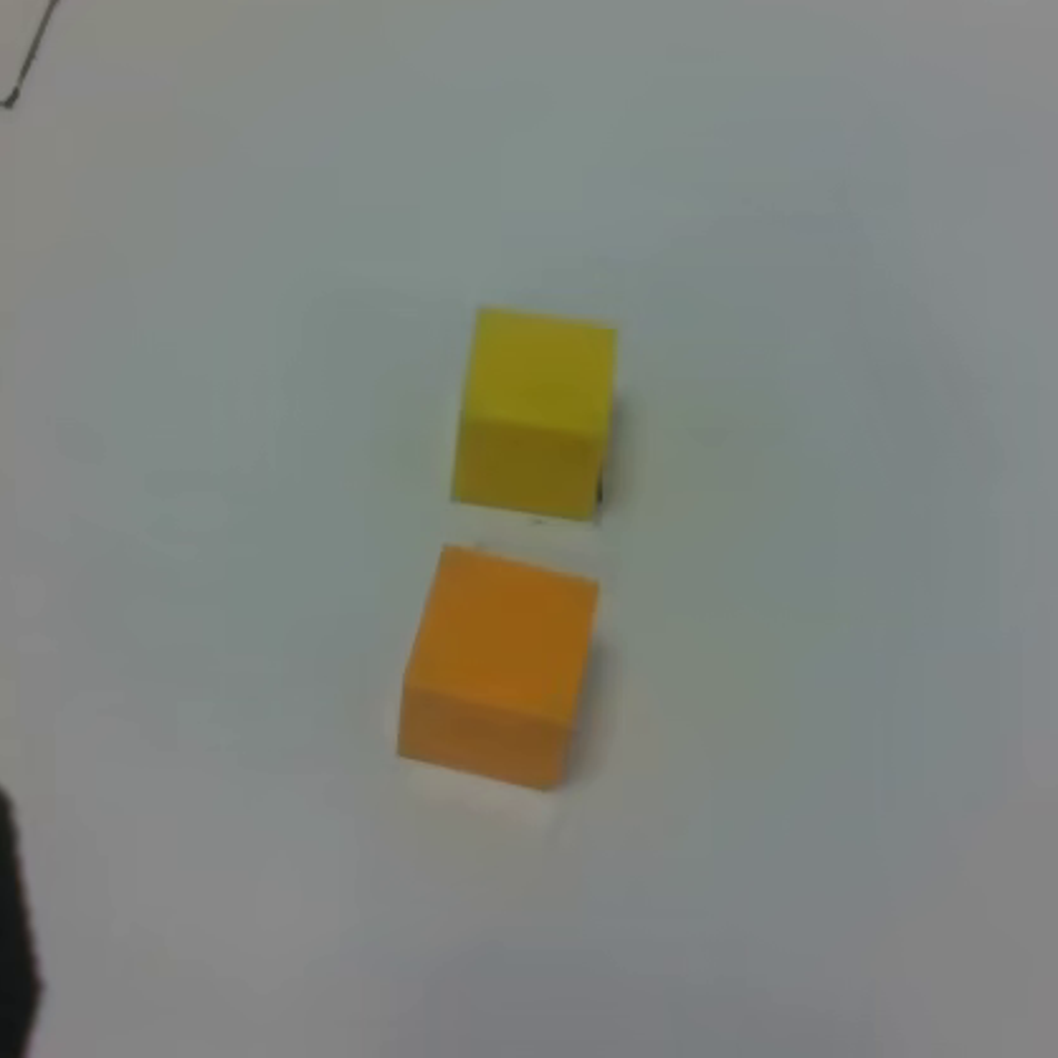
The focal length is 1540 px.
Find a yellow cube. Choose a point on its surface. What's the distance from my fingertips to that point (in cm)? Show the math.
Where the fingertips would meet: pixel (538, 836), depth ≈ 12.0 cm
Yellow cube: pixel (535, 406), depth ≈ 41.1 cm
Forward = object depth − fingertip depth = 41.1 − 12.0 = 29.1 cm
Right of the fingertips ≈ 0.5 cm
Down from the fingertips ≈ -4.2 cm
Straight-line distance = √(forward² + right² + down²) = √(29.1² + 0.5² + (-4.2)²) = 29.4 cm
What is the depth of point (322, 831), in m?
0.371
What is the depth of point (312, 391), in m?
0.456
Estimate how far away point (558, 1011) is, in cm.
35.0
